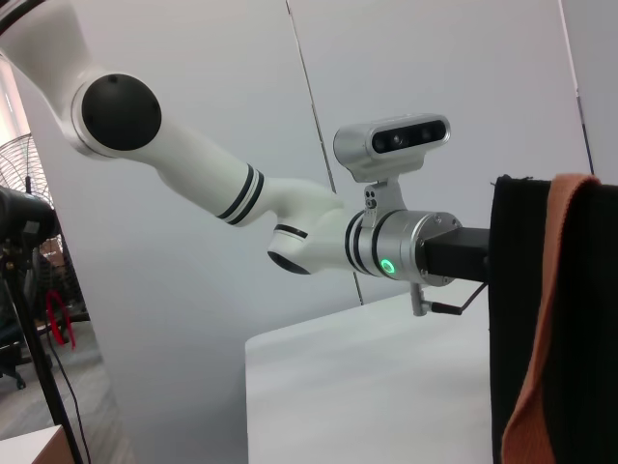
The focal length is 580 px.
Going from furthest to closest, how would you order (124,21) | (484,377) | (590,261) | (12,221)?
(12,221), (124,21), (484,377), (590,261)

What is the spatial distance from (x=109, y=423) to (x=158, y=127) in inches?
85.45

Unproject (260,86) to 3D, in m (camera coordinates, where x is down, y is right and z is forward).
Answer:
(-0.216, -0.081, 0.861)

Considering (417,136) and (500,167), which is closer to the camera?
(417,136)

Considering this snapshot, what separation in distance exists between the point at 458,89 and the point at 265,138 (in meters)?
0.302

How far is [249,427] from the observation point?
23.57 inches

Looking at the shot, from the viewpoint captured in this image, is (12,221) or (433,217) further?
(12,221)

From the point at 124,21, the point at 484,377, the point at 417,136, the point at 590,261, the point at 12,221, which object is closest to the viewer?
the point at 590,261

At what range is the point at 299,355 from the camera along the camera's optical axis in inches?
29.99

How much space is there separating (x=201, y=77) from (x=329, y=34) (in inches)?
7.79

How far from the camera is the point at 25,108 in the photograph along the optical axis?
0.827 metres

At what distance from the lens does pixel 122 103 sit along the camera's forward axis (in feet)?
1.533

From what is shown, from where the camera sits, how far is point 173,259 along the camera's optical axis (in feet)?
2.869

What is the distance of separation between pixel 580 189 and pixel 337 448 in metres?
0.343

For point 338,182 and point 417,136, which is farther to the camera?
point 338,182

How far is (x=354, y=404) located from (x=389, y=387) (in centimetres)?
4.4

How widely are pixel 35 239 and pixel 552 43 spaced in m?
1.351

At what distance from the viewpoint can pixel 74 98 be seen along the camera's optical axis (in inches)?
18.36

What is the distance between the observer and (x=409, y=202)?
0.905 metres

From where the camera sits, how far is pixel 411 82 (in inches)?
34.71

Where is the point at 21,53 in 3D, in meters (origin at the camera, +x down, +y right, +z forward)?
(-0.136, -0.223, 0.447)

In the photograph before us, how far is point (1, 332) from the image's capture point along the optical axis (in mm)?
2795

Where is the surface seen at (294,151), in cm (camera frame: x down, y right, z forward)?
(-12.3, -3.1, 87.8)
